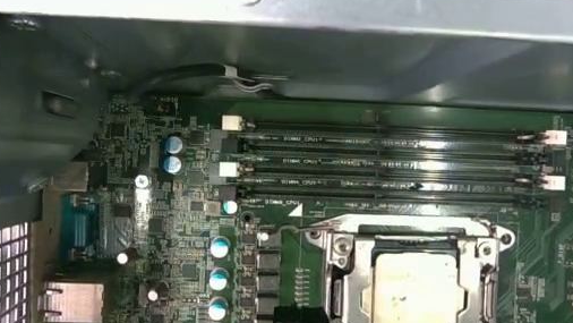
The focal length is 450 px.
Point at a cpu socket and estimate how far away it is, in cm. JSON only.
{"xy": [410, 290], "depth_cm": 21.1}
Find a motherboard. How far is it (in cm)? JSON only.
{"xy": [462, 238], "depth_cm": 21.3}
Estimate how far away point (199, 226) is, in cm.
21.5
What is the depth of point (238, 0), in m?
0.065
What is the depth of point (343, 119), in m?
0.216
